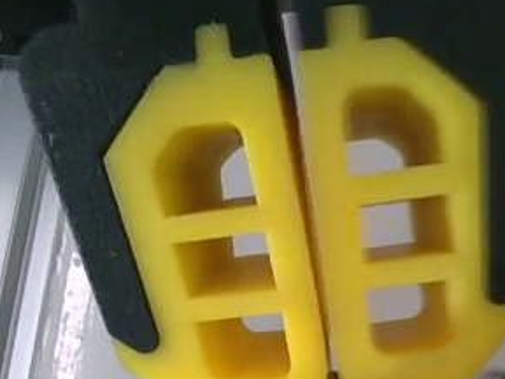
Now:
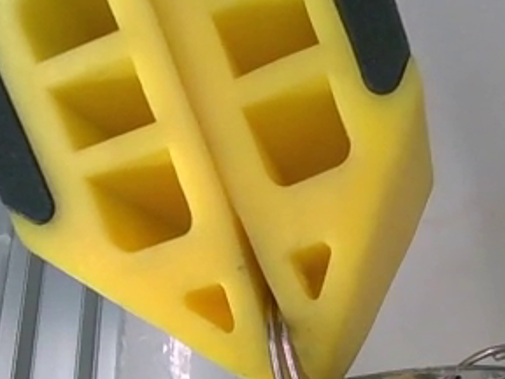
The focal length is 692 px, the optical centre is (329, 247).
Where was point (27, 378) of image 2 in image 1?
out of view
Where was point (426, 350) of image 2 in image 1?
hidden
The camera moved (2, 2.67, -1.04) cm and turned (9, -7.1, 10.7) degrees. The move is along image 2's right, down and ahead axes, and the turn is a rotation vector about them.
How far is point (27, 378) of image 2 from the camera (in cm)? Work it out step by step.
In image 1: out of view, so can't triangulate
Estimated depth ≈ 29.9 cm
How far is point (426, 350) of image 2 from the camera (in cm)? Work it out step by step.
In image 1: hidden, so can't triangulate
Estimated depth ≈ 28.1 cm
